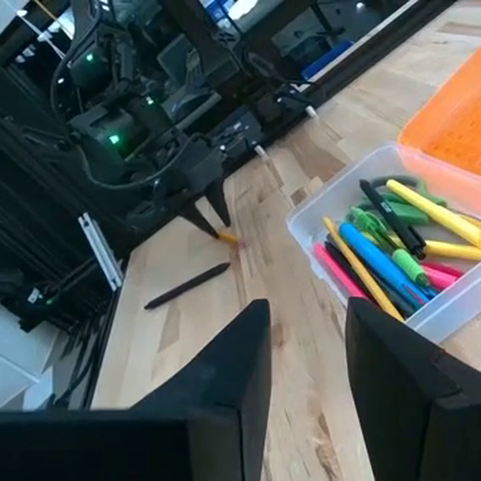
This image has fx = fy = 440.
Operator: How far laterally do the gripper fingers have to travel to be aligned with the box at pixel <480, 198>?
Robot: Estimate: 0.144m to the right.
Operator: Tell the distance of the fingers tips to the black pen at pixel <409, 235>.
Robot: About 0.246m from the black pen at pixel <409, 235>.
Operator: Teleop check — nudging the hand 0.12m forward, would it still be short of the box at pixel <480, 198>? True or false?
Robot: True.
